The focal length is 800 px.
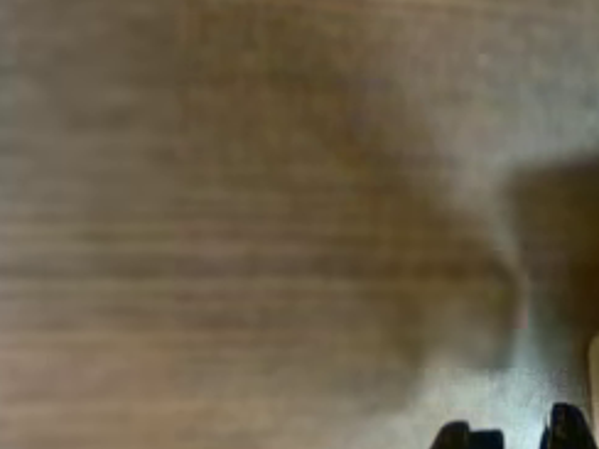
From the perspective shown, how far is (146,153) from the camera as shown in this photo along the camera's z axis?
0.09 metres

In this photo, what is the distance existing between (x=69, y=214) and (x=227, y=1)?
0.091 ft

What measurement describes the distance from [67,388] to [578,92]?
67 mm

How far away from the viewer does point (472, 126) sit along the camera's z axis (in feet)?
0.28

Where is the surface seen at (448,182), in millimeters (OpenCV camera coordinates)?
(16, -5, 87)

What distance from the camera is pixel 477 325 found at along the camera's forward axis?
98 millimetres

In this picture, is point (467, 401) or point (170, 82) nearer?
point (170, 82)

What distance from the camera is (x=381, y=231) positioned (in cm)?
9.1

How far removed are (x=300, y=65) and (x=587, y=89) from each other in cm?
3.1

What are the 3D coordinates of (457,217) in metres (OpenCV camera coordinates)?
(0.018, -0.001, 0.090)

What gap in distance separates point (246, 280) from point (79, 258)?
0.056ft

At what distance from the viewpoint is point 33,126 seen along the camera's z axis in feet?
0.27

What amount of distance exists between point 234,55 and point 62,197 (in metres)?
0.02

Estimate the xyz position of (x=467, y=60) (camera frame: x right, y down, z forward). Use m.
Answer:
(0.017, -0.017, 0.080)

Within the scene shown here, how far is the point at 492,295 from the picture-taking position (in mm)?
96

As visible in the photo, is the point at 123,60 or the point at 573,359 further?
the point at 573,359

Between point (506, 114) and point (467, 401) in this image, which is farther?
point (467, 401)

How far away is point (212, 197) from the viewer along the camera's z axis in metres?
0.09

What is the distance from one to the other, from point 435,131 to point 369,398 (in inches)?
1.50

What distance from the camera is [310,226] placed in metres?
0.09

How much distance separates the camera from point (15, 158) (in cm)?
8.5
